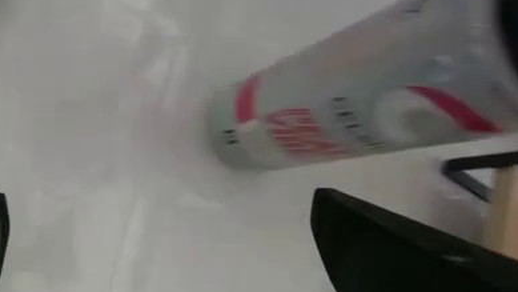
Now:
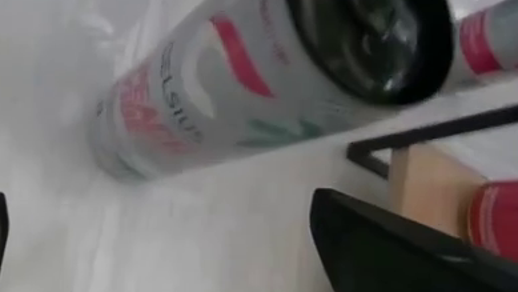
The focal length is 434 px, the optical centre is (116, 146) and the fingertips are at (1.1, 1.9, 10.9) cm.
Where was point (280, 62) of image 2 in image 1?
[492, 91]
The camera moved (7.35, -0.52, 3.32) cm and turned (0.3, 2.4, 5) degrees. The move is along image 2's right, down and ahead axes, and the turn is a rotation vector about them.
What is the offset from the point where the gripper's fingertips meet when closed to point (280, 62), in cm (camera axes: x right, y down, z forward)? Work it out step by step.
Match in image 1: (492, 91)
Lens distortion: small
Corrected for the turn = (492, 91) rotated by (-0.3, -2.4, -5) degrees = (455, 64)
Shift in x = 455 - 280 = 175 px
Pixels from centre = 455 - 116 = 339 px
Depth = (focal length * move right - pixels from centre * move ahead) / shift = (434 * 7.35 - 339 * 3.32) / 175 = (3189.9 - 1125.48) / 175 = 2064.42 / 175 = 11.8 cm
Right of the camera = (x - centre x) * depth / focal length = (280 - 116) * 11.8 / 434 = 4.5 cm
Down from the camera = (y - centre y) * depth / focal length = (62 - 146) * 11.8 / 434 = -2.3 cm
From the fingertips = (right, down, depth) - fingertips = (4.5, -2.3, 11.8) - (1.1, 1.9, 10.9) = (3.4, -4.2, 0.9) cm
Between the fingers? no
